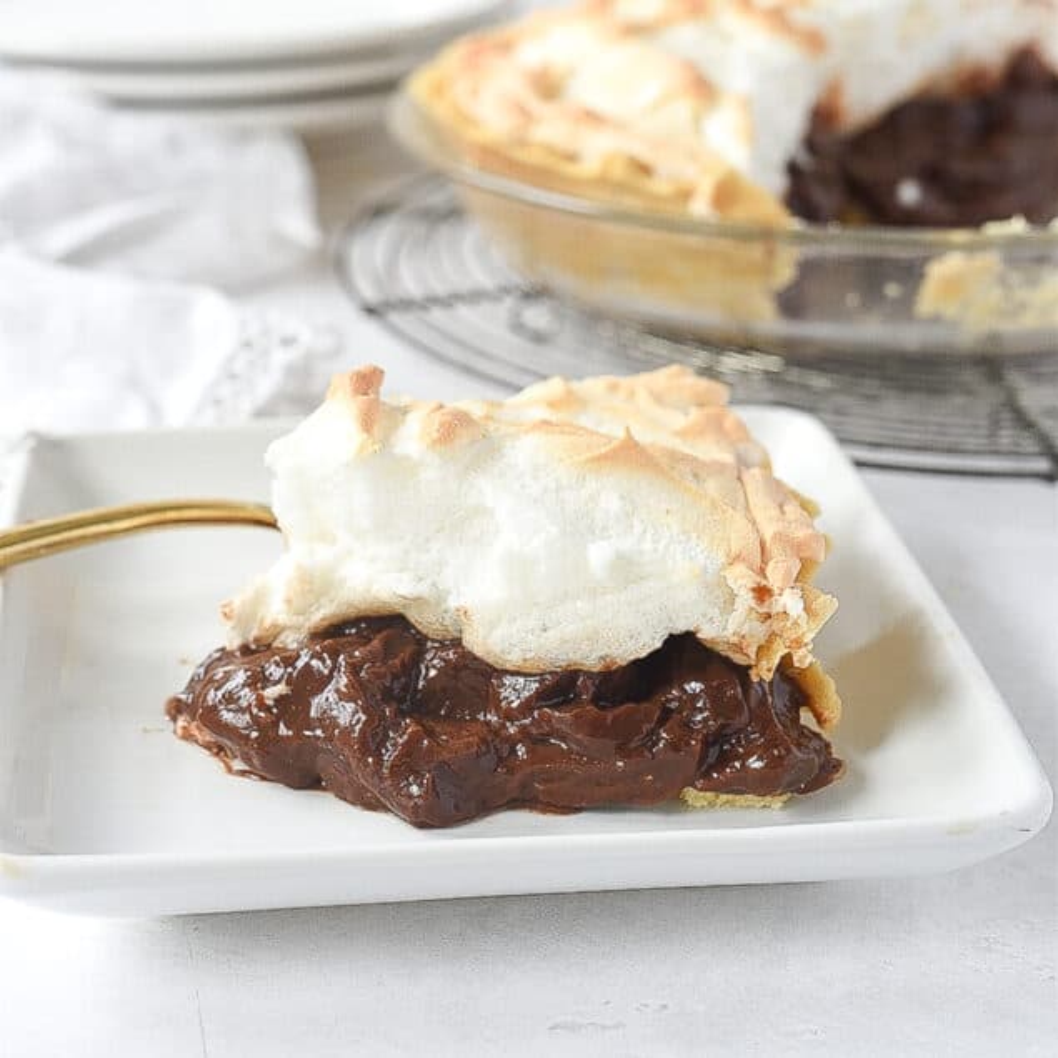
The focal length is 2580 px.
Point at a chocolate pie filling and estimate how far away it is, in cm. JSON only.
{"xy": [497, 727], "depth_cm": 44.2}
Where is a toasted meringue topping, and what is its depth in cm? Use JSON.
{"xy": [540, 527], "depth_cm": 44.4}
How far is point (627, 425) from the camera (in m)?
0.474
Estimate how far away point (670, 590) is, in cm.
44.0
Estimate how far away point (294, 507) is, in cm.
45.3
